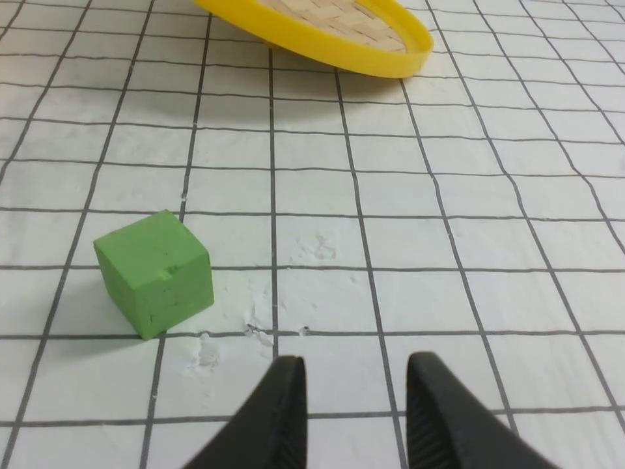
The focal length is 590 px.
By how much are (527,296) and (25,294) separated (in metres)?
0.234

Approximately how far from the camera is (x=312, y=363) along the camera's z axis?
0.824 ft

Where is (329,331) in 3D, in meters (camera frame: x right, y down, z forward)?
(0.007, 0.043, 0.264)

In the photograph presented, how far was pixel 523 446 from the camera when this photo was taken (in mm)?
80

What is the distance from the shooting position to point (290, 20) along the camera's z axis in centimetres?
33.8

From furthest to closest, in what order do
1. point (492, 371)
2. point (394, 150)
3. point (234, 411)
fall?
point (394, 150)
point (492, 371)
point (234, 411)

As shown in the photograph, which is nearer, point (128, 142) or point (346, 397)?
point (346, 397)

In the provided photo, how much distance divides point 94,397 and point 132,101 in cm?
21.7

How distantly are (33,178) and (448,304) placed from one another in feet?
0.753

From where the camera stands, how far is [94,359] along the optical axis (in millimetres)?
246

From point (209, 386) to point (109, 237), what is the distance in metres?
0.074

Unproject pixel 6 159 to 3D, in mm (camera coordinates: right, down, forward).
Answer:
(-170, -41, 336)

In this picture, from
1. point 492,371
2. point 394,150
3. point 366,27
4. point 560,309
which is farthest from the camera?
point 366,27

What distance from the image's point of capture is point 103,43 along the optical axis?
1.448 feet

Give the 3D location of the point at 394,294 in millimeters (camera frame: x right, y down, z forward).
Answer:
(39, 29, 283)

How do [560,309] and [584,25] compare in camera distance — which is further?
[584,25]

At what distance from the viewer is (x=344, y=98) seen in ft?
1.348

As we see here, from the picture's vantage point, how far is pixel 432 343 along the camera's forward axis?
26.3 centimetres

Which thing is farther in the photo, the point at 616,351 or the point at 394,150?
the point at 394,150

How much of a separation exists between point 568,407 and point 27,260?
251 millimetres

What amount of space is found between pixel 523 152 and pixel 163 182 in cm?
22.5

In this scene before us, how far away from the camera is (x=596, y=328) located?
0.276m

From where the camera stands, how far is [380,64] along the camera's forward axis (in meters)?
0.375
